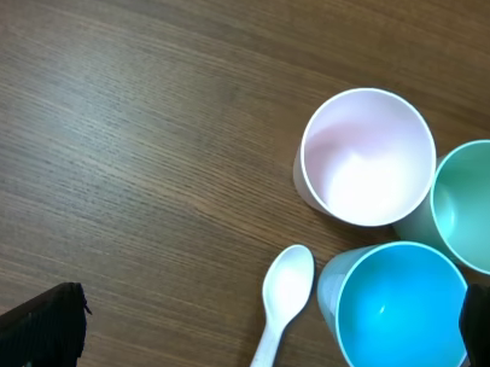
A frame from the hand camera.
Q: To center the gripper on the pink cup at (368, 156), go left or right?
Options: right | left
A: right
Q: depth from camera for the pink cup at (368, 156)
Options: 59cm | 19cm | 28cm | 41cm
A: 28cm
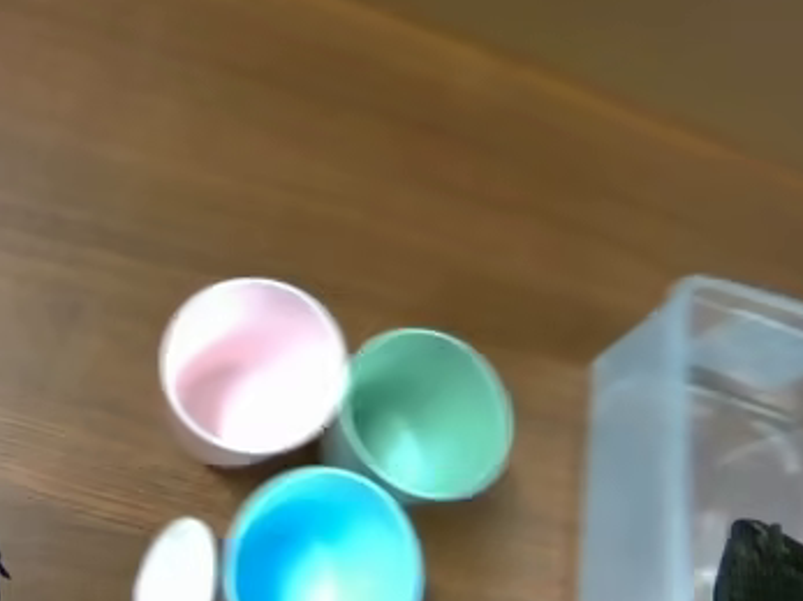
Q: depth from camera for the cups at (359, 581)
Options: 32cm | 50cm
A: 32cm
